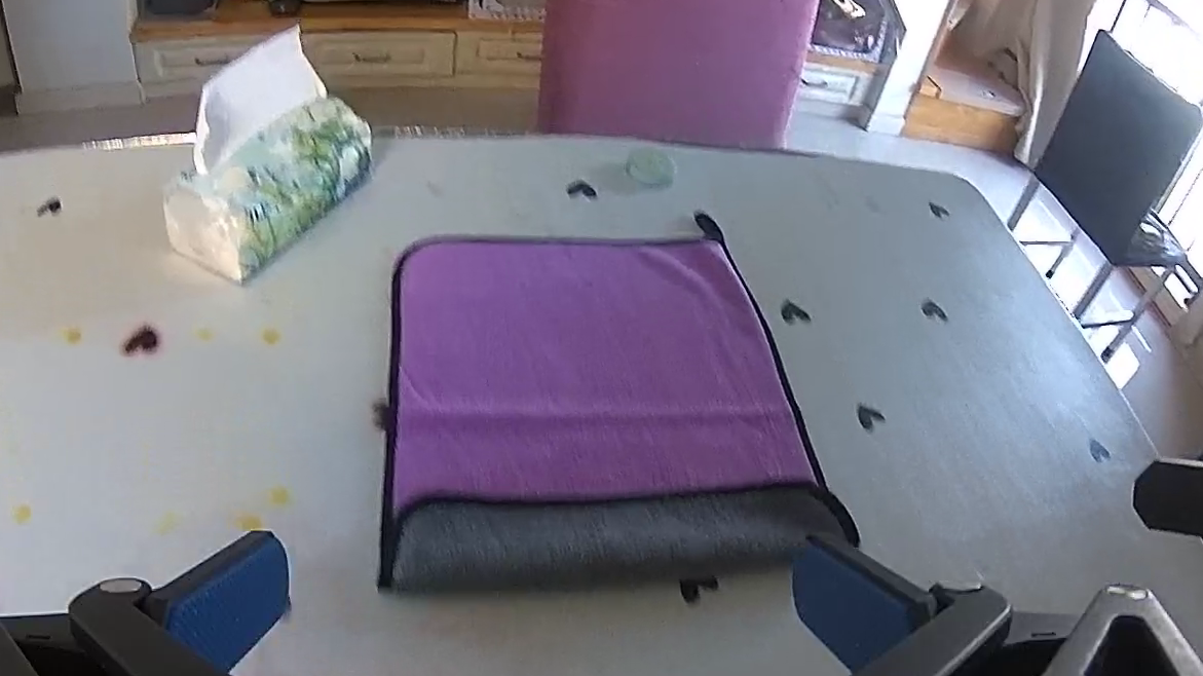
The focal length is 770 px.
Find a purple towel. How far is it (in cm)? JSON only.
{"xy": [595, 372], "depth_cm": 53.6}
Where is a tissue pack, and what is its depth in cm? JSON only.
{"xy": [271, 187], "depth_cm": 54.2}
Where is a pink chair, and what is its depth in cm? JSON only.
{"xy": [682, 7], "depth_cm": 181.6}
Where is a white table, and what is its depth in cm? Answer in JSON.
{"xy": [30, 413], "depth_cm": 45.0}
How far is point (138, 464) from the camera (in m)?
0.439
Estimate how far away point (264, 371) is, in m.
0.504
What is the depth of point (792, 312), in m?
0.613
